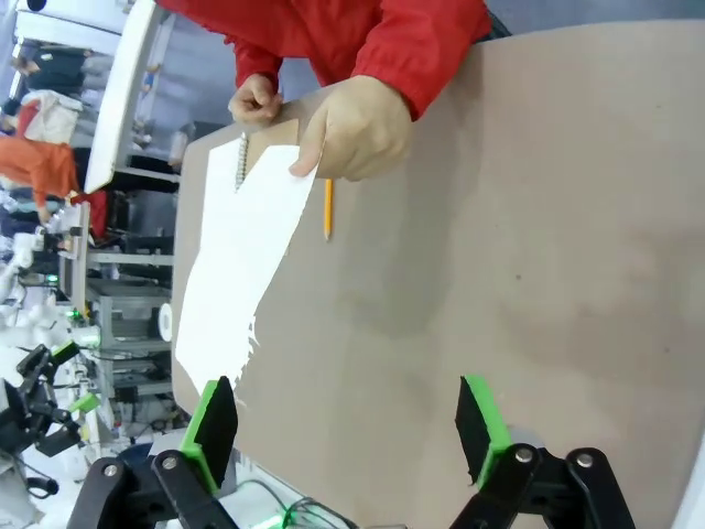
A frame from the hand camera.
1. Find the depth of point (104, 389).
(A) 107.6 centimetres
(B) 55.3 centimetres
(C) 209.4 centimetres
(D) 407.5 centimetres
C
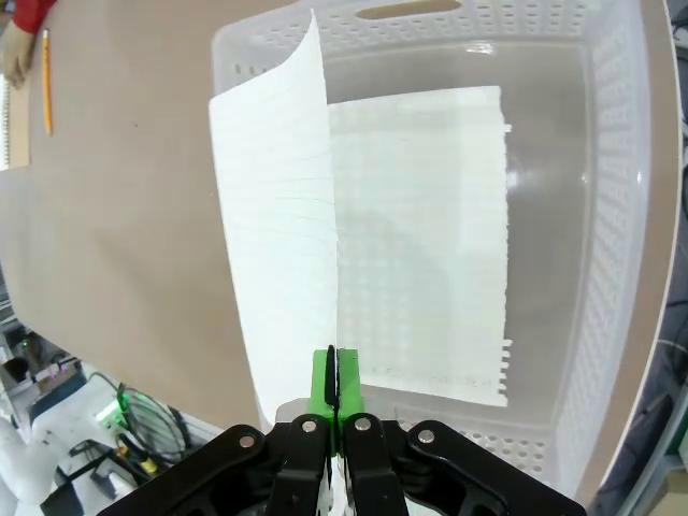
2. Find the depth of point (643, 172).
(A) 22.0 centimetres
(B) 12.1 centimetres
B
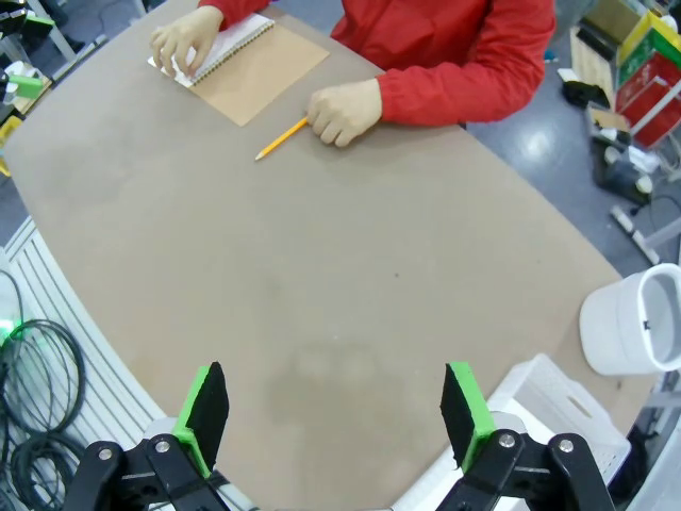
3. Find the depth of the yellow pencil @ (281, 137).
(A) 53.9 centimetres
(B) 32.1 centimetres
A
